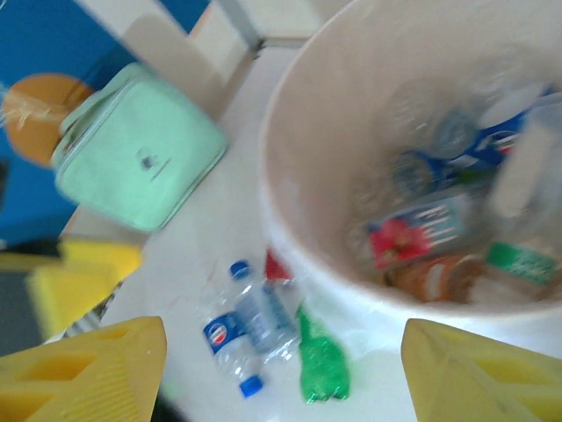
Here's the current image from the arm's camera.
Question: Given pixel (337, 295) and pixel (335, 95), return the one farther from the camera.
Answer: pixel (335, 95)

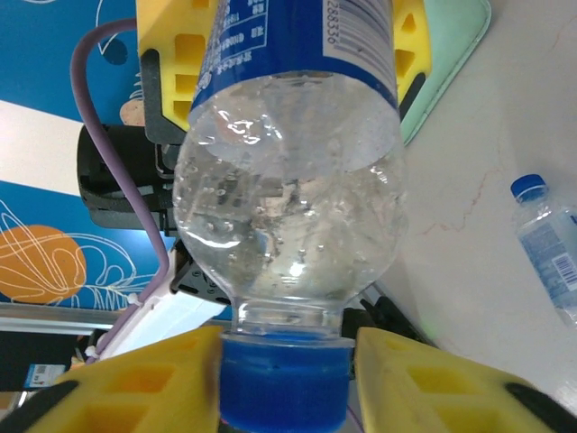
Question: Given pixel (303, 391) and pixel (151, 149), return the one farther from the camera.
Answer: pixel (151, 149)

